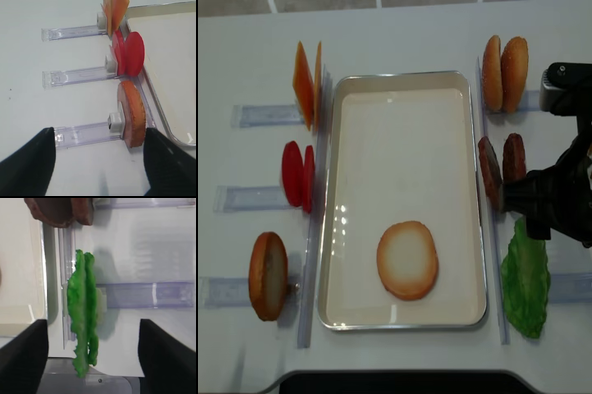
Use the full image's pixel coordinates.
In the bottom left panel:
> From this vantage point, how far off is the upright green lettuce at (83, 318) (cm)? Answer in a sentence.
I'd estimate 16.1 centimeters.
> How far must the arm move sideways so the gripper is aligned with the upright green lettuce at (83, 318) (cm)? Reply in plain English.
Roughly 0.7 centimeters to the left for the upright green lettuce at (83, 318).
